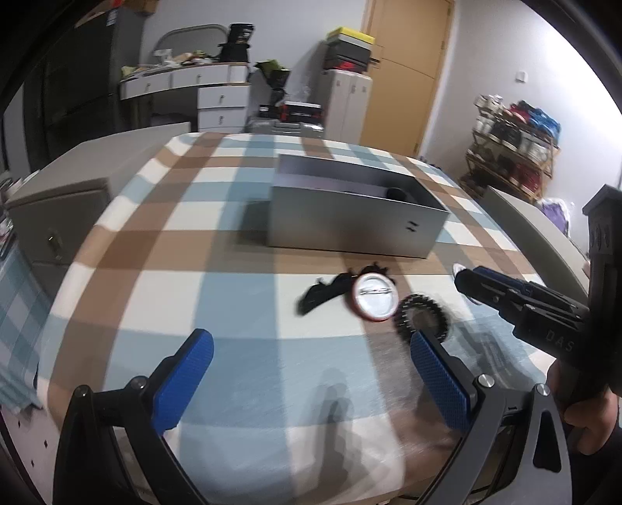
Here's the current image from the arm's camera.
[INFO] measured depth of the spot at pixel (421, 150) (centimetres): 216.6
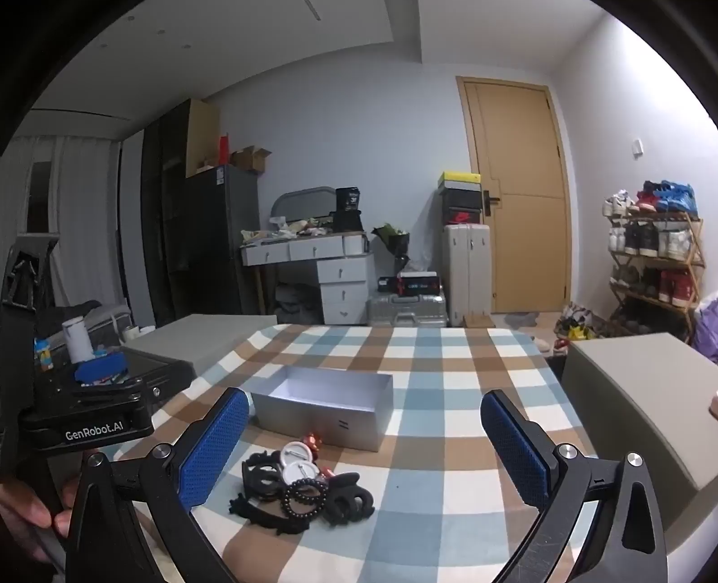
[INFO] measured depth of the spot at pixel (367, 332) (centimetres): 74.8
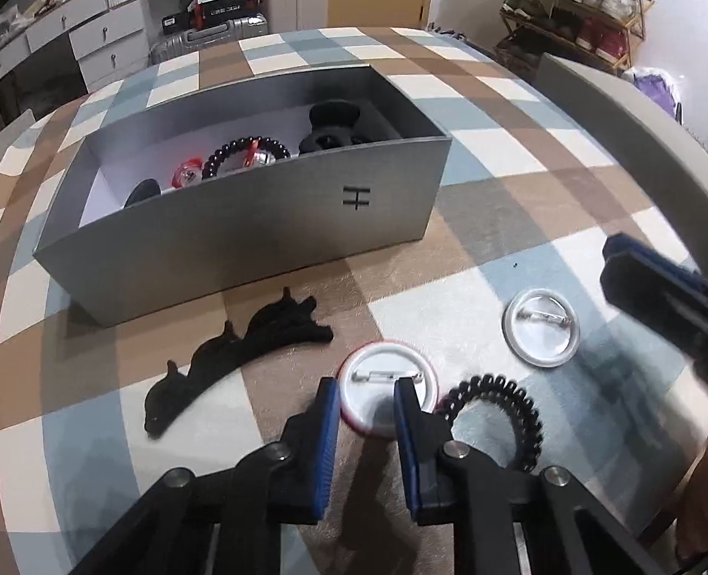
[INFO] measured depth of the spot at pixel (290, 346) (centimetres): 14.0
